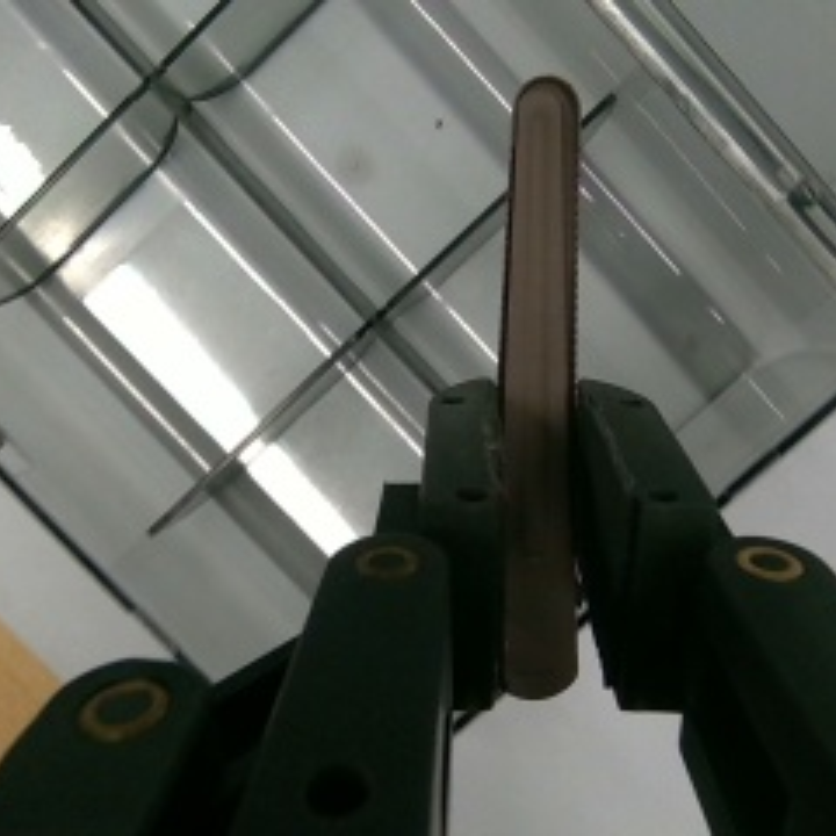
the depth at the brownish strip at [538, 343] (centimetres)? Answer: 9.0
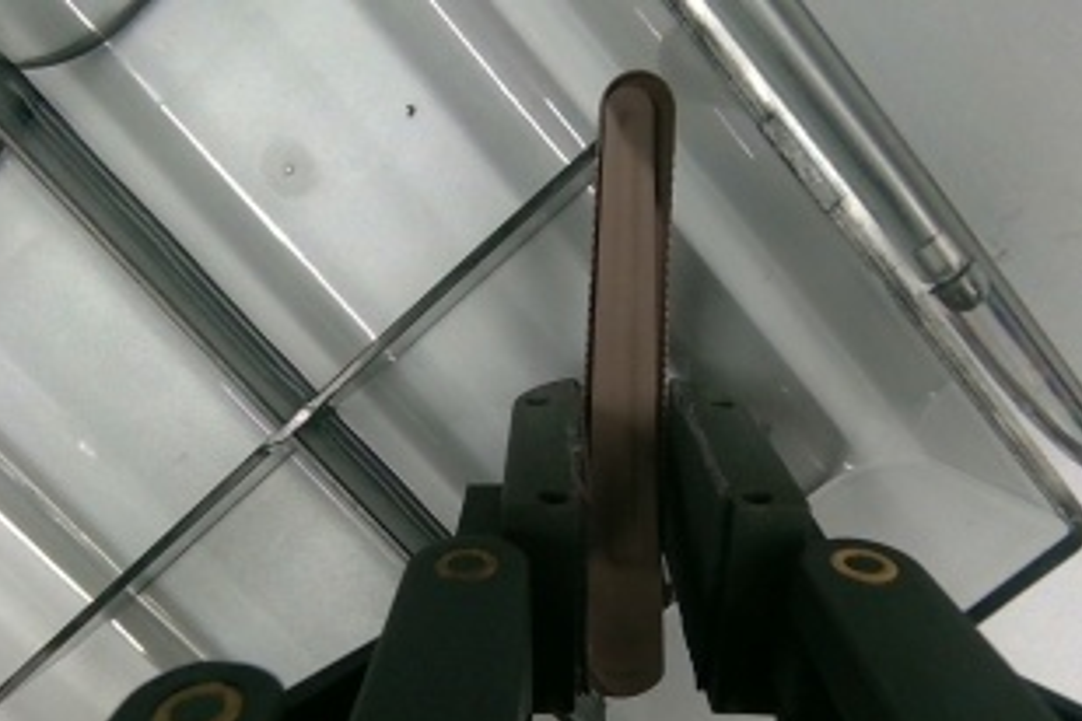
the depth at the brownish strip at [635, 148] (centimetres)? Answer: 8.5
